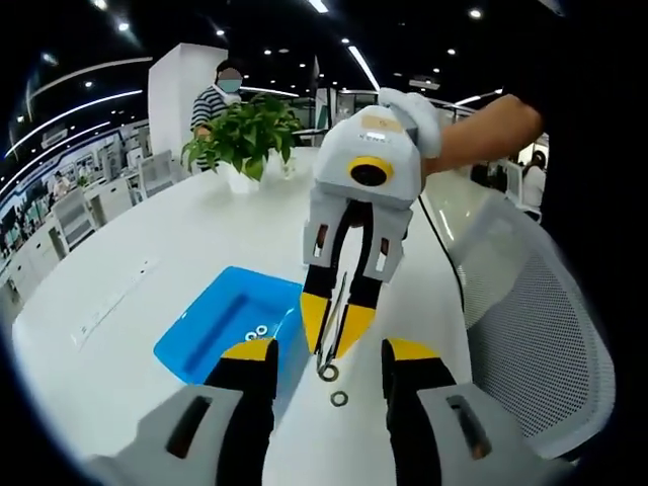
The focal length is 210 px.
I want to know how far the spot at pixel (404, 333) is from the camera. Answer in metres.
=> Approximately 0.250 metres
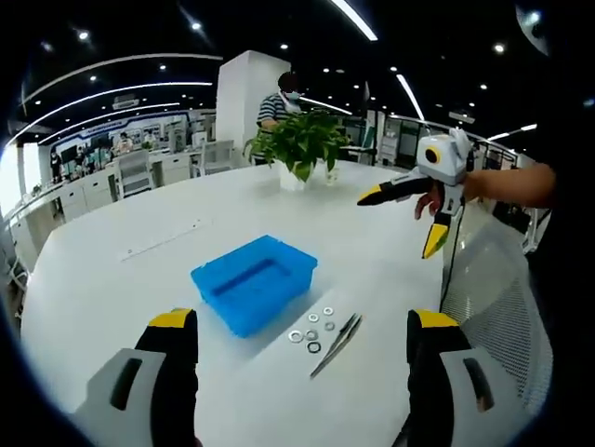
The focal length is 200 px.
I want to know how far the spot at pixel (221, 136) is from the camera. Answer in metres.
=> Approximately 3.143 metres
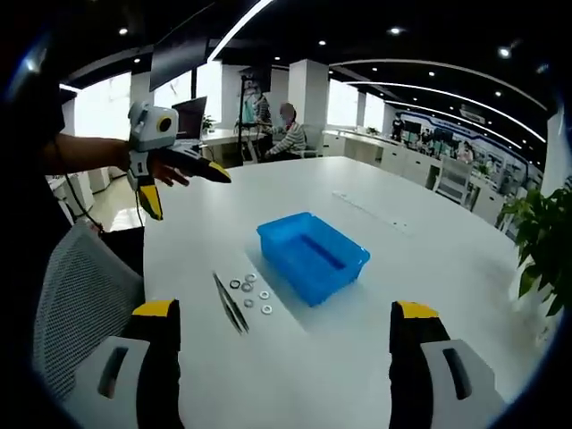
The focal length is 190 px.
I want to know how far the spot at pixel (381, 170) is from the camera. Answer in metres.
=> Approximately 1.012 metres
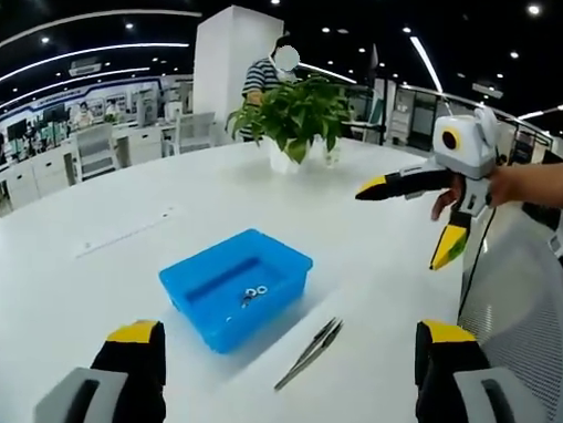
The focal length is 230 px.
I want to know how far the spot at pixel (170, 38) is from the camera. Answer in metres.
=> Approximately 3.403 metres
